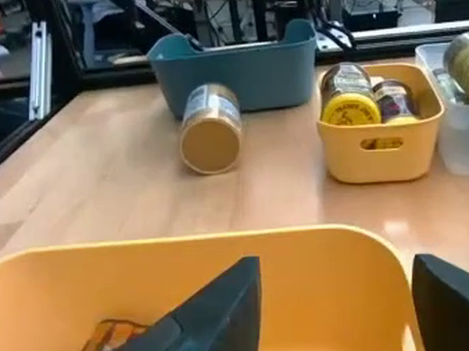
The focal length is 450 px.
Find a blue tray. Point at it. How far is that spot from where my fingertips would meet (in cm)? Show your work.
Where the fingertips would meet: pixel (336, 278), depth ≈ 10.9 cm
Blue tray: pixel (269, 79), depth ≈ 53.5 cm
Ahead = object depth - fingertip depth = 53.5 - 10.9 = 42.6 cm
Right of the fingertips ≈ -3.8 cm
Down from the fingertips ≈ -16.3 cm
Straight-line distance = sqrt(ahead^2 + right^2 + down^2) = sqrt(42.6^2 + (-3.8)^2 + (-16.3)^2) = 45.8 cm
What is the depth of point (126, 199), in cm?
41.5
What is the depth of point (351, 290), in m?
0.229
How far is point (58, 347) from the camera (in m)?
0.247
